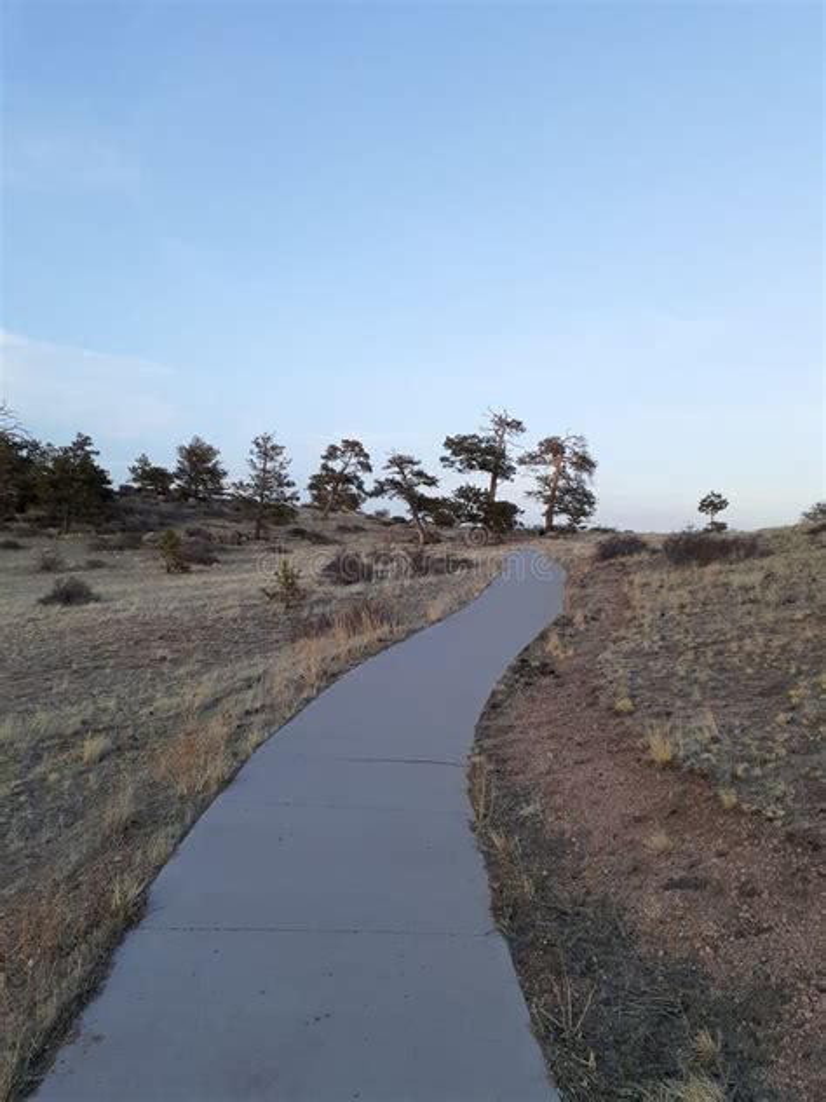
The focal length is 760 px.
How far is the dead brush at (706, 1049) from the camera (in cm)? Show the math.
Edge pixels: (705, 1027), (705, 1066)
Actual span parallel to the image plane ≈ 16.8 cm
Apparent span = 1066 - 1027 = 39 px
Depth = focal length · actual span / apparent span = 760 · 16.8 / 39 = 327.4 cm
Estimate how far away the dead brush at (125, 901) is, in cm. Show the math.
Edge pixels: (127, 873), (128, 922)
Actual span parallel to the image plane ≈ 27.8 cm
Apparent span = √((128 - 127)² + (922 - 873)²) = 49 px
Depth = focal length · actual span / apparent span = 760 · 27.8 / 49 = 431.2 cm
